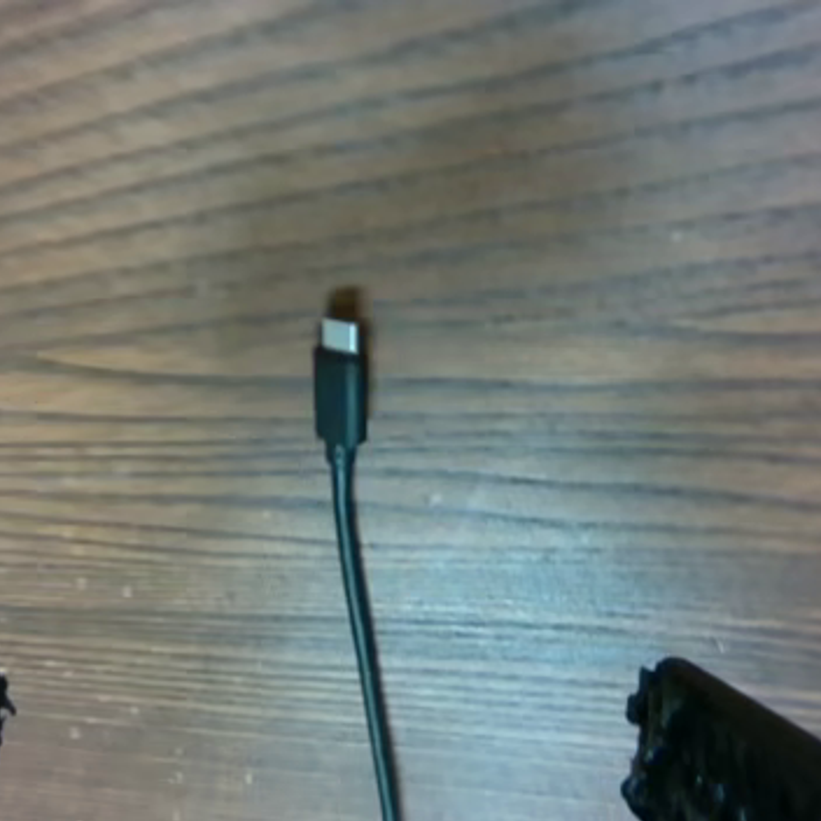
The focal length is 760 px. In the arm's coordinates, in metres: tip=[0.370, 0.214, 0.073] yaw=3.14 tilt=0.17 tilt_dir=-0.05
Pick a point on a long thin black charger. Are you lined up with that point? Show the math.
Long thin black charger: pixel (344, 348)
Spot straight below the gripper: (393, 432)
Error right in the picture ≈ -0.010 m
Error up in the picture ≈ 0.020 m
Picture right, in the arm's axes = (cos(yaw), sin(yaw)) = (cos(3.14), sin(3.14)) = (-1.000, 0.002)
Picture up, in the arm's axes = (-sin(yaw), cos(yaw)) = (-0.002, -1.000)
Move = error right × picture right + error up × picture up = -0.010 × (-1.000, 0.002) + 0.020 × (-0.002, -1.000) = (0.010, -0.020) m
Goal = tip + move = (0.370, 0.214) + (0.010, -0.020) = (0.380, 0.194) m
Distance to move = √(0.010² + (-0.020)²) = 0.022 m
Lined up (within 0.02 m)? 0.022 ≥ 0.02, so no
